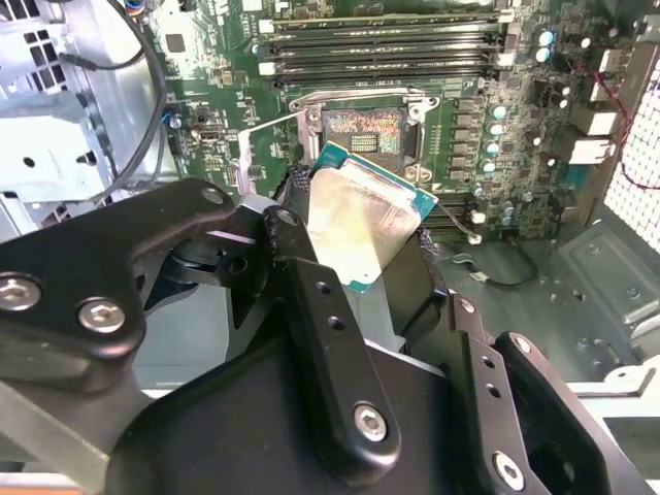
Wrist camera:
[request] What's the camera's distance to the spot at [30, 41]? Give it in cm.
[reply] 24.9 cm
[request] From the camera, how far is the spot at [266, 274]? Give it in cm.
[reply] 10.3 cm
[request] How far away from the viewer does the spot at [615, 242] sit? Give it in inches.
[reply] 10.2 in
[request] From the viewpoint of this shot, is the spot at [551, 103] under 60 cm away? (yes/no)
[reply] yes
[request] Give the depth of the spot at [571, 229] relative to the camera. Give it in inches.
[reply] 12.1 in
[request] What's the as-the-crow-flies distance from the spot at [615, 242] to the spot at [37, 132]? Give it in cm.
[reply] 34.5 cm
